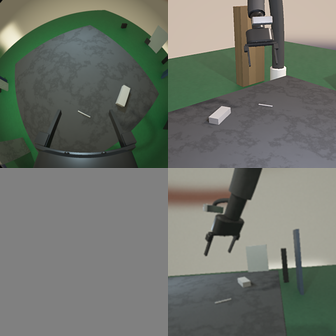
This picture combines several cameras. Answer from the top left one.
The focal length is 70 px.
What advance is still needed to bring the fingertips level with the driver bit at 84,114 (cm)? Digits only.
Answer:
12
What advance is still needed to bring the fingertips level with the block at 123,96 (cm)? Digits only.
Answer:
14
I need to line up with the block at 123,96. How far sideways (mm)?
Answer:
right by 162
